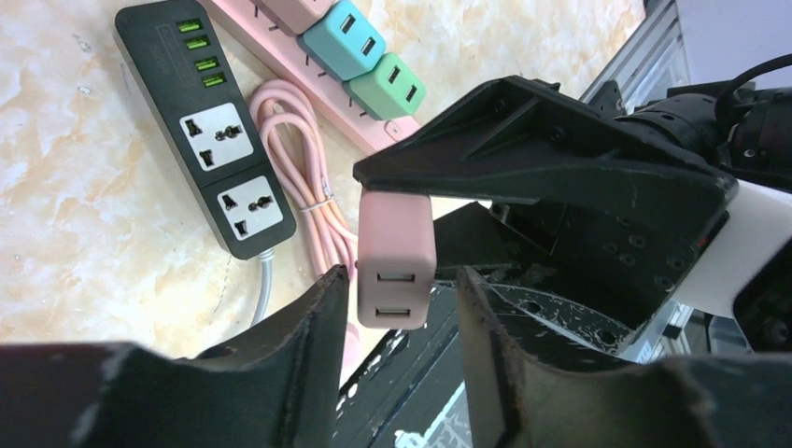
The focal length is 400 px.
Q1. Which side of the plug is the black power strip near <210, 131> on, right or left?
A1. left

Q2. Would the black power strip near <210, 131> survive a crop that discards the left half of the image?
A2. no

Q3. If a function returns true when its first argument is nearer the camera, does `check(the black power strip near <210, 131>, the plug)` return true?
A3. no

Q4. With one ping from a sonar on the camera, would it pick up the echo off the plug before the one off the pink power strip near <282, 58>?
A4. yes

